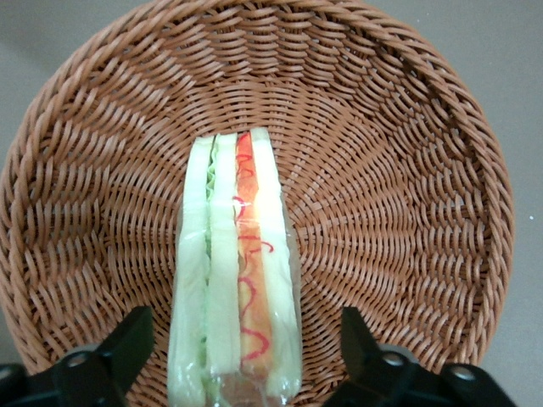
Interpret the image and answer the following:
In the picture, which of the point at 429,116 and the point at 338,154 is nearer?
the point at 429,116

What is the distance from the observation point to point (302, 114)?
0.730 feet

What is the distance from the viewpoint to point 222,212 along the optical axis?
0.521 feet

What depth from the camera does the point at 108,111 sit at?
194 millimetres

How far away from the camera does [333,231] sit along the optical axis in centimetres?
22.8

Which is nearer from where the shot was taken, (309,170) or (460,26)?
(309,170)

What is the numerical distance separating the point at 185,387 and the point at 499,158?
0.20 meters

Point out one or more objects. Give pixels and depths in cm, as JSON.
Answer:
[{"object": "sandwich", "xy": [237, 271], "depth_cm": 13.9}, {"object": "basket", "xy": [407, 170], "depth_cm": 23.2}]

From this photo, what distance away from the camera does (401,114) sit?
21.2cm

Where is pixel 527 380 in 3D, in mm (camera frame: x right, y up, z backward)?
(206, -141, -268)

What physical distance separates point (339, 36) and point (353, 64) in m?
0.02

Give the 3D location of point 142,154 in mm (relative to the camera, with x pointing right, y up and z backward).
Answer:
(-86, 35, -217)

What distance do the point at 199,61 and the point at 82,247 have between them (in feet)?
0.46

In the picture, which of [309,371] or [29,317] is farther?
[309,371]

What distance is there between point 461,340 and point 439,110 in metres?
0.14

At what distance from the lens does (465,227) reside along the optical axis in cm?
20.9

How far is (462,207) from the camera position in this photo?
20.8cm

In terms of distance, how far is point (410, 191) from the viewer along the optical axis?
23.4 centimetres
